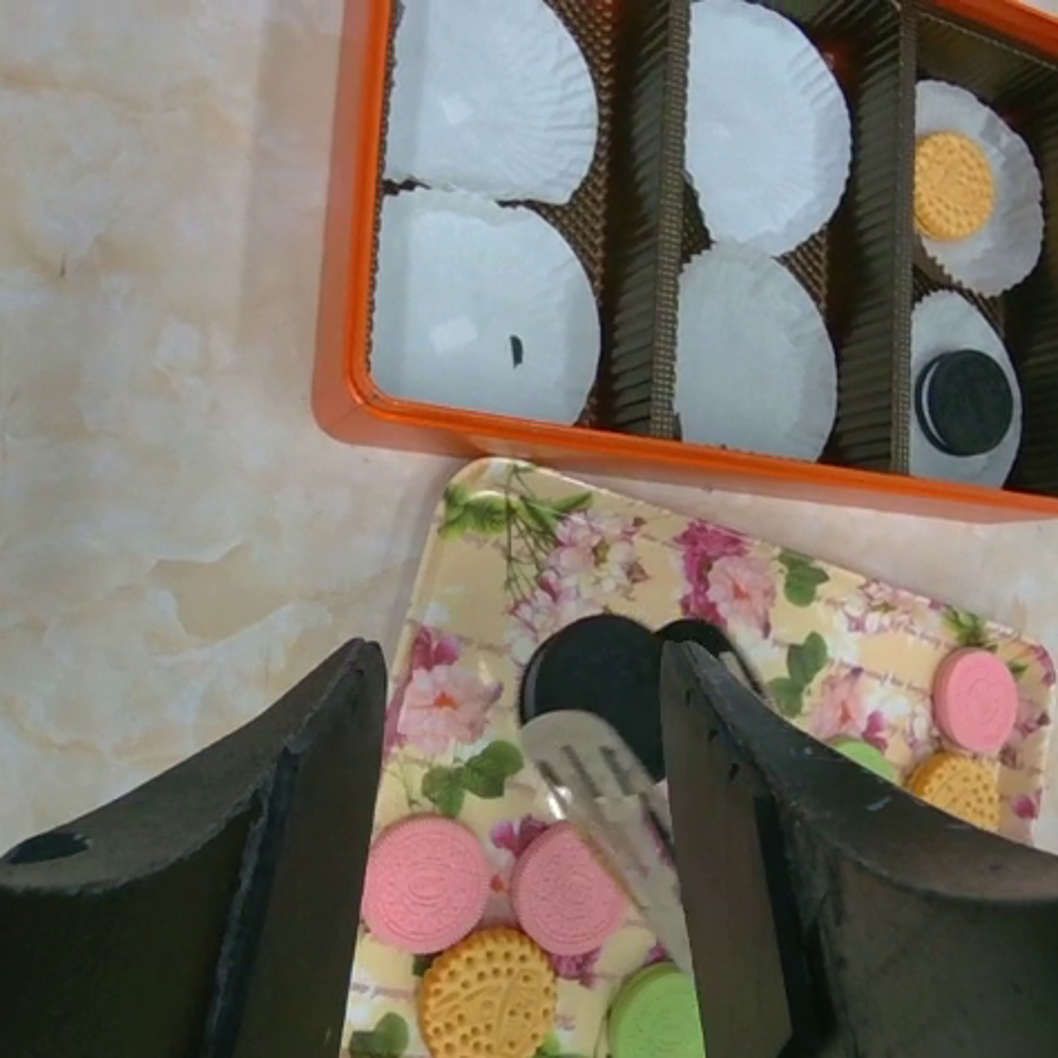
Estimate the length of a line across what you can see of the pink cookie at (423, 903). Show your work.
Physical size ≈ 4.5 cm
Opposite edges: (417, 954), (436, 817)
Size in pixels = √((436 - 417)² + (954 - 817)²) = 138 px
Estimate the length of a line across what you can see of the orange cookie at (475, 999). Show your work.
Physical size ≈ 4.7 cm
Opposite edges: (418, 999), (554, 999)
Size in pixels = 554 - 418 = 136 px
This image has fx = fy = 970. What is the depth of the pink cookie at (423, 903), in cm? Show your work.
Distance = focal length × physical size / size in pixels = 970 × 4.5 / 138 = 31.6 cm
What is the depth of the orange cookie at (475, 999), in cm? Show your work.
Distance = focal length × physical size / size in pixels = 970 × 4.7 / 136 = 33.5 cm
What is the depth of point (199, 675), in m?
0.304
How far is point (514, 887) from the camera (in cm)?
33.1
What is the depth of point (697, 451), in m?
0.313
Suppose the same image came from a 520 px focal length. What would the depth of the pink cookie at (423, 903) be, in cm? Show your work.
Distance = focal length × physical size / size in pixels = 520 × 4.5 / 138 = 17.0 cm
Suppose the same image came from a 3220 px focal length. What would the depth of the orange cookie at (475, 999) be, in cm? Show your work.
Distance = focal length × physical size / size in pixels = 3220 × 4.7 / 136 = 111.3 cm
